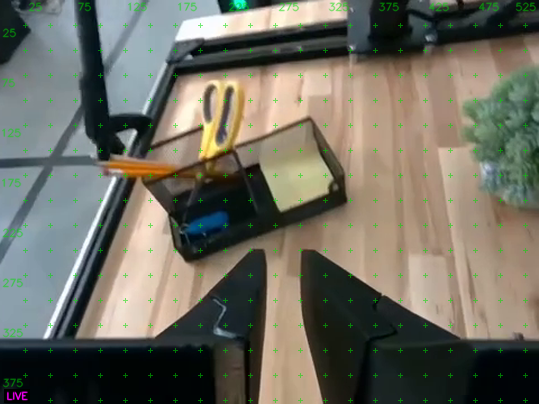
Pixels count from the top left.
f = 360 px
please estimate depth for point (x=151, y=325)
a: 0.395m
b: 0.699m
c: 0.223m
a
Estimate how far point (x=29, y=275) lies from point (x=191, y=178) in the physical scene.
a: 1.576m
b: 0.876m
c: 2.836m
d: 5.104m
a
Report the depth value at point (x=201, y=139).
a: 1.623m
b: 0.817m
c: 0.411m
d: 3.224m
c
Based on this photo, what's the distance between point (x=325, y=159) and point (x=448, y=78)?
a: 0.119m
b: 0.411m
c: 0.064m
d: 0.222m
d
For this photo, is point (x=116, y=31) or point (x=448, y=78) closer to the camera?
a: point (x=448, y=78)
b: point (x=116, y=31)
a
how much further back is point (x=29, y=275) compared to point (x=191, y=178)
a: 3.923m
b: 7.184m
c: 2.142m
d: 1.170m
d
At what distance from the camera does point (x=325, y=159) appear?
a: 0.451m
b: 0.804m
a
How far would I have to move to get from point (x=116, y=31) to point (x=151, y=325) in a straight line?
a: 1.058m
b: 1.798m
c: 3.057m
c
